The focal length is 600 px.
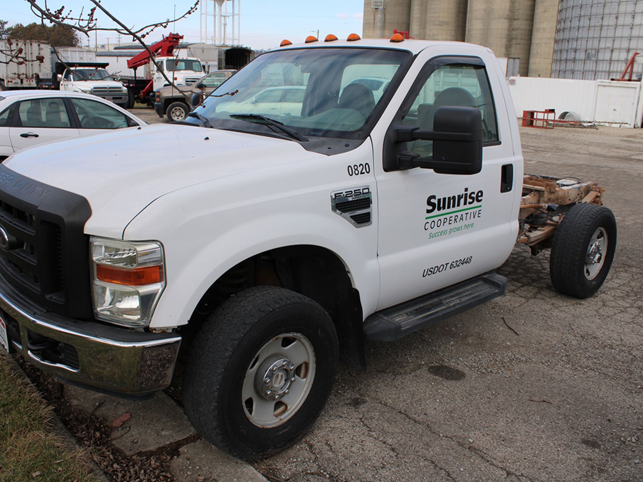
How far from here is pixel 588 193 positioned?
6105 mm

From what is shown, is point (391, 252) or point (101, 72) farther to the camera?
point (101, 72)

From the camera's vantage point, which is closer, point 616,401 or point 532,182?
point 616,401

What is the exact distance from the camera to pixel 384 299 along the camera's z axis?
3.57m

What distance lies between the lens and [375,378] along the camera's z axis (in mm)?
3940

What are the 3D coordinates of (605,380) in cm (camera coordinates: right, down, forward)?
(190, 93, 404)

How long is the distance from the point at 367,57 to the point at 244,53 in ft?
131

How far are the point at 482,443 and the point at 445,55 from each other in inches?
93.4

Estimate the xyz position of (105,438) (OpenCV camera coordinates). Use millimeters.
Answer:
(-1158, 1060, 3176)

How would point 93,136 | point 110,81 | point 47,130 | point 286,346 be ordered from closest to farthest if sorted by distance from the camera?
point 286,346 → point 93,136 → point 47,130 → point 110,81

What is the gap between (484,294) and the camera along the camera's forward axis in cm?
414

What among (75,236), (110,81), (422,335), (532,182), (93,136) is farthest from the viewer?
(110,81)

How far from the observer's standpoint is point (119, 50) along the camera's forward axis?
58.8 m

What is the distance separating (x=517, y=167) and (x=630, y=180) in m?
9.01

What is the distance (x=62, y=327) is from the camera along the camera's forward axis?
2.57 m

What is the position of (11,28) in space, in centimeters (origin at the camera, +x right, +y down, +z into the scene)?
(-773, -528, 1472)

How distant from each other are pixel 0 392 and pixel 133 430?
0.83 m

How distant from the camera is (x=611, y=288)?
585 cm

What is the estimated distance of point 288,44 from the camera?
4.49 metres

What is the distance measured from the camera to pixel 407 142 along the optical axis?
3518 millimetres

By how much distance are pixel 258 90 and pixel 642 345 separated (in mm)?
3445

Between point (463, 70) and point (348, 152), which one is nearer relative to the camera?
point (348, 152)

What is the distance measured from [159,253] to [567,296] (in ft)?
14.0
